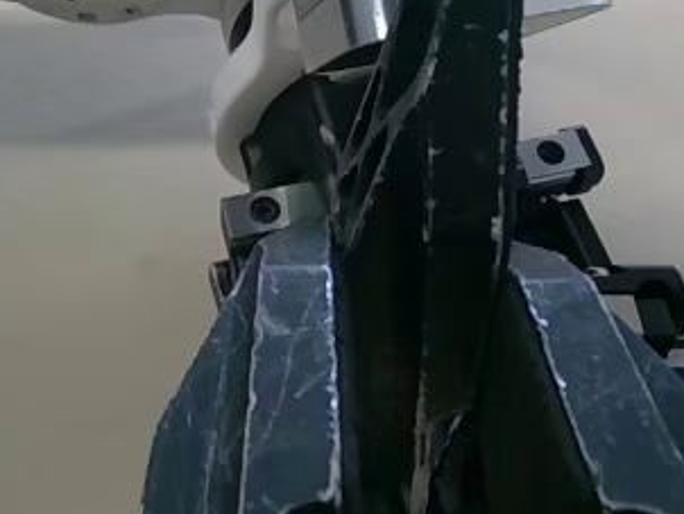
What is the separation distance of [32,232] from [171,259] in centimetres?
3.8

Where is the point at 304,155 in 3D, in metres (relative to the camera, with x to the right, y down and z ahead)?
(-0.007, -0.020, 0.169)

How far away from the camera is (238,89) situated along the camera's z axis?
172 mm

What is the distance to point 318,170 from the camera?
0.168 m

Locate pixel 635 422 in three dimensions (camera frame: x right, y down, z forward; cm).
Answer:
(2.1, 1.2, 6.6)

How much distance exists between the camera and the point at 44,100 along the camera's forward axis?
262 millimetres

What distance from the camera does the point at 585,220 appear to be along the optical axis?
171mm

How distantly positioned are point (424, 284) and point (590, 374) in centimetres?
1.6

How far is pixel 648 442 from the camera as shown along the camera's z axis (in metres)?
0.065

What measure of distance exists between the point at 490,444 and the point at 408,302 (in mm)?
15

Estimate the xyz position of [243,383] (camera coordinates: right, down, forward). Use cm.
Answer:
(-0.7, 0.9, 6.7)

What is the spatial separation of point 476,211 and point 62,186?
0.619 ft

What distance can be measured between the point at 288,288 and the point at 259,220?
0.095m

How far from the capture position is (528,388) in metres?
0.071

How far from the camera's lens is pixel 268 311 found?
0.238 feet

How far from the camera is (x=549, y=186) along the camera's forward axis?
164 millimetres

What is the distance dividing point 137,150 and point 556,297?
0.631ft

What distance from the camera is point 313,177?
0.170 meters
